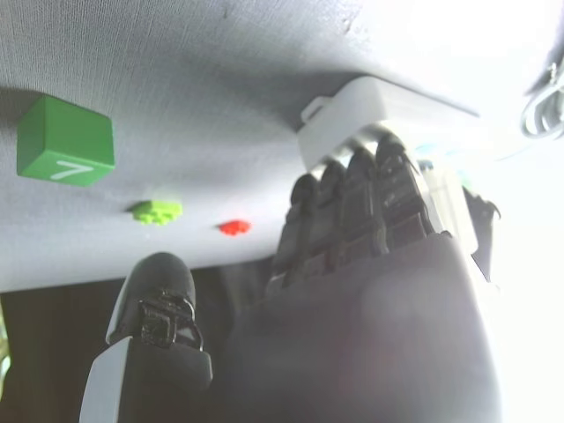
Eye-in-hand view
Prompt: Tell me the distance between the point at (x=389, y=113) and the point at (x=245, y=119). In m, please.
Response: 0.092 m

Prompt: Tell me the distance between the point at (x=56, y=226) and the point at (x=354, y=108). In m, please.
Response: 0.315 m

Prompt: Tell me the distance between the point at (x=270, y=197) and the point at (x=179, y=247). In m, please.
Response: 0.221 m

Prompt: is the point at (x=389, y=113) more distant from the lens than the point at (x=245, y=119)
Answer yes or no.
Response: No

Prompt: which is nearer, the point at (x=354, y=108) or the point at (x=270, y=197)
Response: The point at (x=354, y=108)

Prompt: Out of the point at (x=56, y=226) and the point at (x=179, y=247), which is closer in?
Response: The point at (x=56, y=226)

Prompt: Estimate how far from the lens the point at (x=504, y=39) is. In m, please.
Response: 0.174 m

